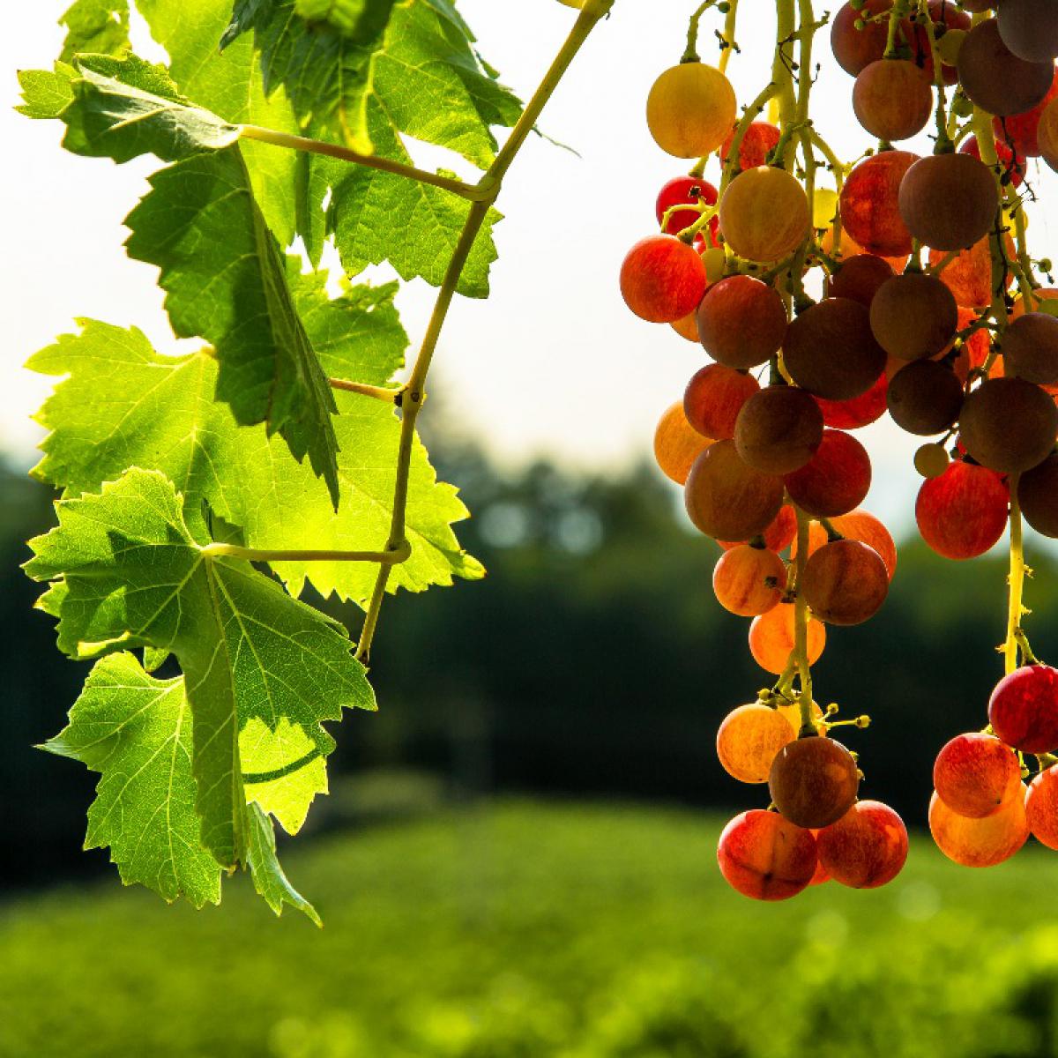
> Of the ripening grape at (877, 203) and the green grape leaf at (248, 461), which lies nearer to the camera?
ripening grape
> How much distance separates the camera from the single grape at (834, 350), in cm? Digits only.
34.9
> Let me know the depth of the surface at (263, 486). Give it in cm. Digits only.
42.9
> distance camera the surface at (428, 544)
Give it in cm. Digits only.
44.9
